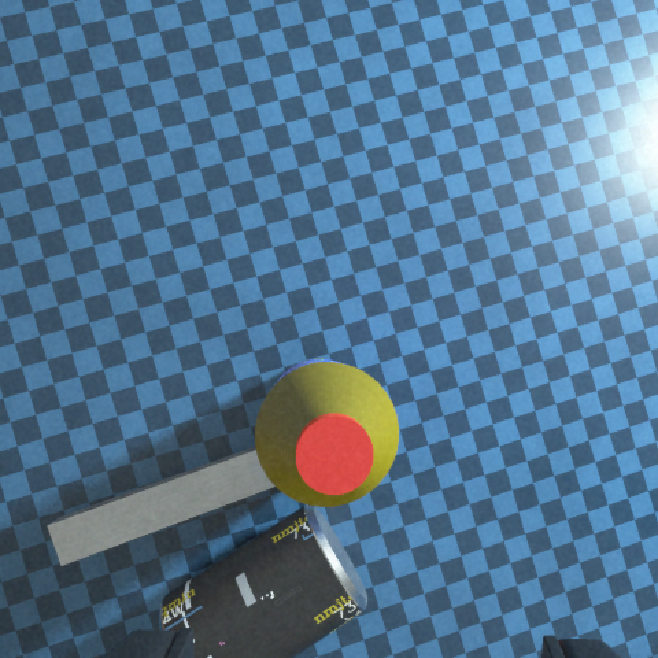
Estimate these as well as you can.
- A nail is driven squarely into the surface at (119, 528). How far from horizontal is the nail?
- 90°
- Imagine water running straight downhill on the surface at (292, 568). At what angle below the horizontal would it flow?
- 29°
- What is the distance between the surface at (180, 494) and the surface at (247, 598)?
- 8.5 cm
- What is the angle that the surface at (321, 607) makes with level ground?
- 17°
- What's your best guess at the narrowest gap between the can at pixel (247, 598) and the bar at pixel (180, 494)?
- 2.0 cm
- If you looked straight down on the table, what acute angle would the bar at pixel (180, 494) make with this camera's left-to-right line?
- 19°
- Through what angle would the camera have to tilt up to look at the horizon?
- 87°
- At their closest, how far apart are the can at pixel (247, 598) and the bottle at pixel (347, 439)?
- 2.6 cm
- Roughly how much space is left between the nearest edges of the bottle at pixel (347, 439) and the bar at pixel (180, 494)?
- 0.4 cm
